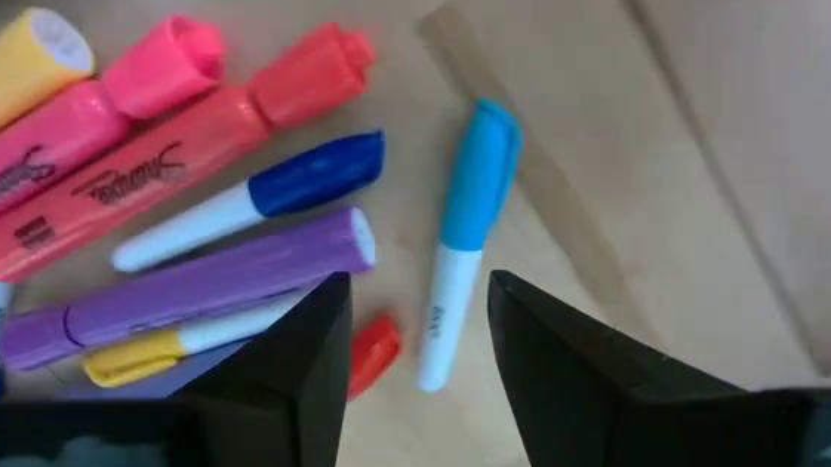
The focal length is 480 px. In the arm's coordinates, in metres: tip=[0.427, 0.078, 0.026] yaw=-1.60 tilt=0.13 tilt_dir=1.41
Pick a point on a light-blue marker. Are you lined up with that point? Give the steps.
Light-blue marker: at (459, 248)
Where the gripper would land: (435, 255)
Offset right in the picture ≈ 0.006 m
Offset up in the picture ≈ 0.002 m
Picture right, in the arm's axes = (cos(yaw), sin(yaw)) = (cos(-1.60), sin(-1.60)) = (-0.029, -1.000)
Picture up, in the arm's axes = (-sin(yaw), cos(yaw)) = (1.000, -0.029)
Move = offset right * picture right + offset up * picture up = 0.006 * (-0.029, -1.000) + 0.002 * (1.000, -0.029) = (0.002, -0.006) m
Target = tip + move = (0.427, 0.078) + (0.002, -0.006) = (0.429, 0.072) m
Length of the move = sqrt(0.002^2 + (-0.006)^2) = 0.006 m
Lined up (within 0.02 m)? 0.006 < 0.02, so yes
